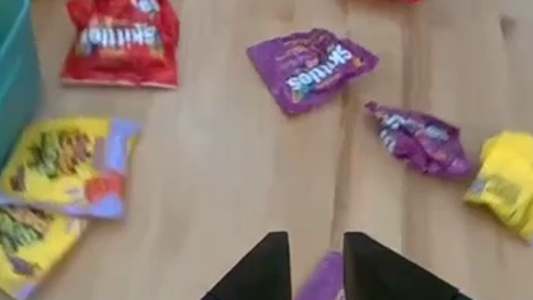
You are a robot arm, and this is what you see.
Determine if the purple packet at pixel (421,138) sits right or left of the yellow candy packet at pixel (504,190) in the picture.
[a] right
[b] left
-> b
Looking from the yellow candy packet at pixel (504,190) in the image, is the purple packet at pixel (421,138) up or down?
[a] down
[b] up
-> b
